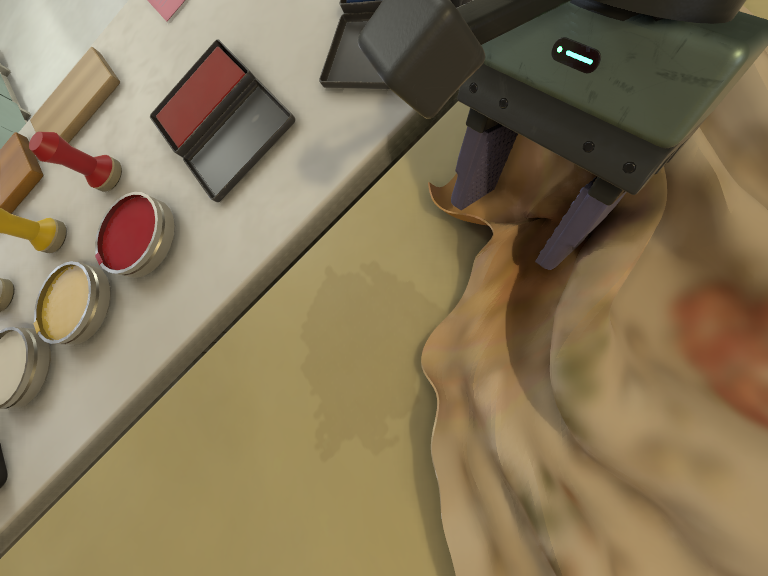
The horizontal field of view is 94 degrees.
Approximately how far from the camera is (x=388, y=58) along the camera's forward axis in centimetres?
9.5

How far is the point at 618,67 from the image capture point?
0.421 feet

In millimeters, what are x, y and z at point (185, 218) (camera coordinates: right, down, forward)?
(-197, -69, 356)

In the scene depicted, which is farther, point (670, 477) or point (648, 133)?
point (670, 477)

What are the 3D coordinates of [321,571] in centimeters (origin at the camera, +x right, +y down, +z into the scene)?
(-4.2, 19.2, 24.4)

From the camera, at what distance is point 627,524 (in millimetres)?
192

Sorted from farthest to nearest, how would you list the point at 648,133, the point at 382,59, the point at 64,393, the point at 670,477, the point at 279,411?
the point at 64,393
the point at 279,411
the point at 670,477
the point at 648,133
the point at 382,59

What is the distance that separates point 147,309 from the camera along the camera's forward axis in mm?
348

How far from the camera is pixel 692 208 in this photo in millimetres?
190

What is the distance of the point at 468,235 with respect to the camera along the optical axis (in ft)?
0.843

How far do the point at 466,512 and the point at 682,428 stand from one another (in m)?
0.114

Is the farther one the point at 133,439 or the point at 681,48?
the point at 133,439

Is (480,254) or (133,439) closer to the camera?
(480,254)

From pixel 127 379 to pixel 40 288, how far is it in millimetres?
190

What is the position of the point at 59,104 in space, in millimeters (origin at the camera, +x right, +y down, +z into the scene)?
(-413, -233, 457)

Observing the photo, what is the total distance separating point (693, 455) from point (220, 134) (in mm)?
428

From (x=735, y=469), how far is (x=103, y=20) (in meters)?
2.862

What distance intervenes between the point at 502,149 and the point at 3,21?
3.723m

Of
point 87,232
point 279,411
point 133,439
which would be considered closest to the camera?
point 279,411

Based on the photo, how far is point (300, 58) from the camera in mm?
348

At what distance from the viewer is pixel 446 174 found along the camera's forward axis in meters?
0.272

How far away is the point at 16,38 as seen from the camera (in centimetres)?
223.4

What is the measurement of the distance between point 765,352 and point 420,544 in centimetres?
22.0
